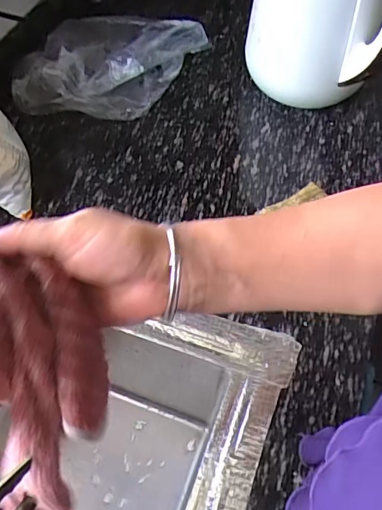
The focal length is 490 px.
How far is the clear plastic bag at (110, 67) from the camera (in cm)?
71.7
